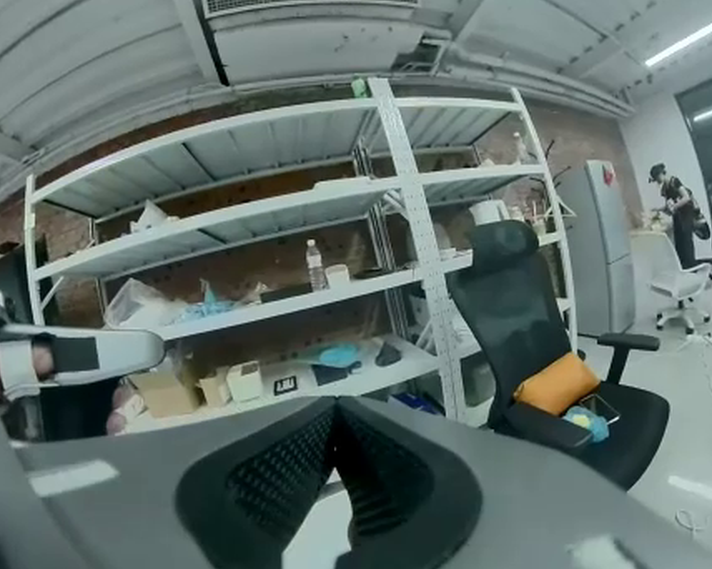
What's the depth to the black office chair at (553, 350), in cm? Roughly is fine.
81 centimetres

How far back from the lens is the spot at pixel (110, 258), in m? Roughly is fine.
0.87 metres

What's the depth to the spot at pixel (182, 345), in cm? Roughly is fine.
109 centimetres

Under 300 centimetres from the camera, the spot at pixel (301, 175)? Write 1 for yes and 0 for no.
1

